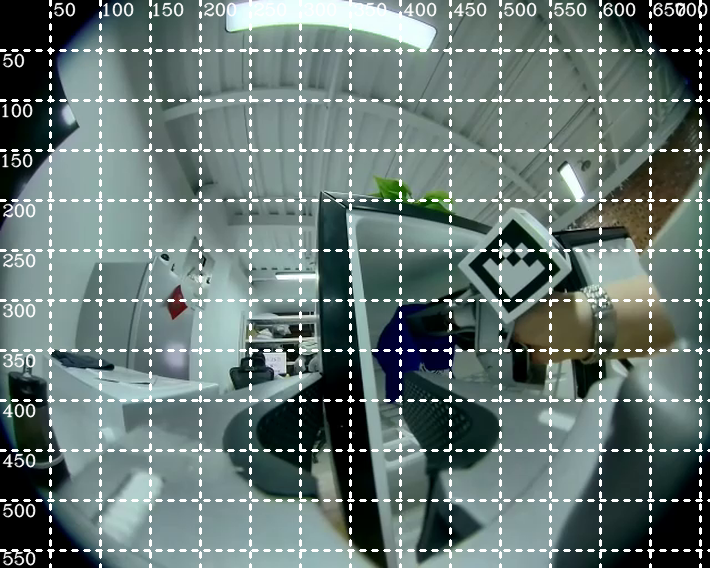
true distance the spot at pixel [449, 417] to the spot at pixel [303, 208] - 8.3 feet.
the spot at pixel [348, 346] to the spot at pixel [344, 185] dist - 7.3 feet.
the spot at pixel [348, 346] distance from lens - 0.3 feet.
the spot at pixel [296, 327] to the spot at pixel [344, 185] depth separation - 6.0 feet.
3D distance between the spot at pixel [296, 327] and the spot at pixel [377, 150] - 12.0 feet.
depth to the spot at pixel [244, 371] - 5.3 feet.
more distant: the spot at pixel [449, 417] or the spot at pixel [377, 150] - The spot at pixel [377, 150].
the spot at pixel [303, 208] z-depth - 7.0 feet.
